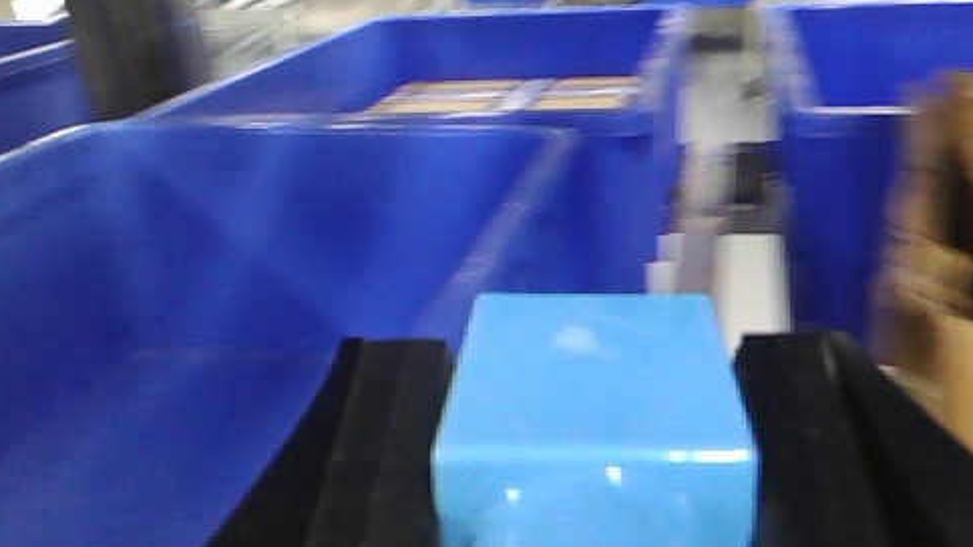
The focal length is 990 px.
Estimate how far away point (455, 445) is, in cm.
9.3
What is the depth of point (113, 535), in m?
0.469
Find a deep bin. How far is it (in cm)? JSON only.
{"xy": [845, 61], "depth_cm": 96.0}
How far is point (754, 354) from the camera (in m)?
0.109
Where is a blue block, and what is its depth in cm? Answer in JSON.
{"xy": [596, 461], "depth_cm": 9.3}
